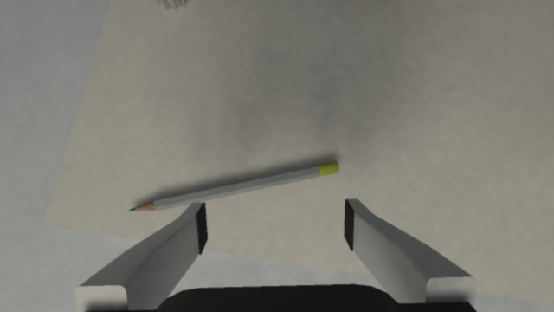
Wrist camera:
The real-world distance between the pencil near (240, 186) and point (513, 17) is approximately 23.9 centimeters.
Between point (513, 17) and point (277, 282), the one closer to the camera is point (277, 282).
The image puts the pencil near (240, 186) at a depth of 20.6 centimeters.
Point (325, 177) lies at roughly 21.5 centimeters from the camera.
